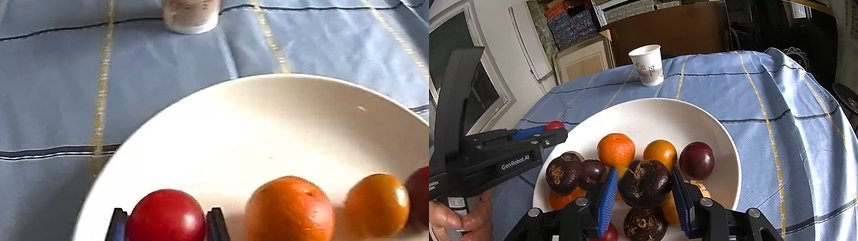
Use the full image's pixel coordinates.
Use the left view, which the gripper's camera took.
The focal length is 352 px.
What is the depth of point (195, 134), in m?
0.218
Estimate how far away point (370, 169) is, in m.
0.210
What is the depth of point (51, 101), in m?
0.284
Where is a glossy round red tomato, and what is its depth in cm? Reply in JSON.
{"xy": [166, 234], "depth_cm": 11.0}
